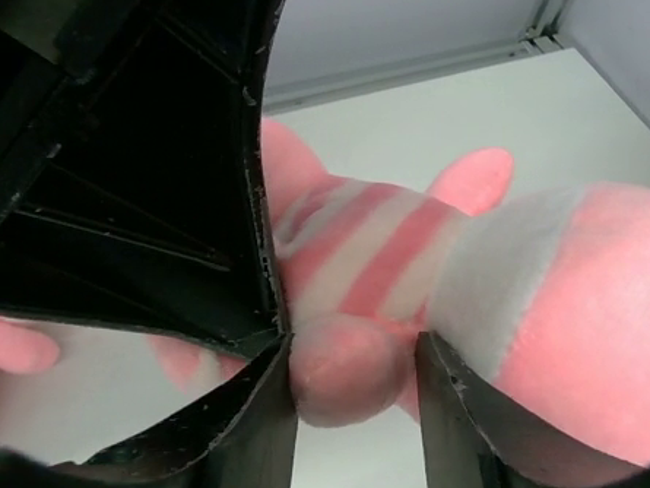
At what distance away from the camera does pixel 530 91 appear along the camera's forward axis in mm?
568

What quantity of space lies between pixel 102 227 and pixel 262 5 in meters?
0.052

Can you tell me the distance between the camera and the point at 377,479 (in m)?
0.346

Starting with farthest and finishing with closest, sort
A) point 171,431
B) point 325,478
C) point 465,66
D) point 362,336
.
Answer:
point 465,66
point 325,478
point 362,336
point 171,431

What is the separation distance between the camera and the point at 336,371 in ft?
0.412

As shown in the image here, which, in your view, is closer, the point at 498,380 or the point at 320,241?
the point at 498,380

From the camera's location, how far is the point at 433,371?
117mm

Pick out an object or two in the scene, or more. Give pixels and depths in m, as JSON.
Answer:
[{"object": "toy", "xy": [608, 309], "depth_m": 0.109}]

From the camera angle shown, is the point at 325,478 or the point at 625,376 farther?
the point at 325,478

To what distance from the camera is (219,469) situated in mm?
68

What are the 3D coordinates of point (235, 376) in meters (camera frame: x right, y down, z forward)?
(-0.017, 0.025, 0.111)

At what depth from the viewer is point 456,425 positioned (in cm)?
8.8

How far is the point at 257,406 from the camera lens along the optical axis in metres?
0.096

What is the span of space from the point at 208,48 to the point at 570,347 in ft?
0.280

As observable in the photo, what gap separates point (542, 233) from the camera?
0.408 ft

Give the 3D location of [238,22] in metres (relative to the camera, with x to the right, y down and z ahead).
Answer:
(-0.013, -0.034, 0.090)

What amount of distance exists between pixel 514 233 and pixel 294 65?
486mm

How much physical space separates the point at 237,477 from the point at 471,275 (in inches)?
3.12
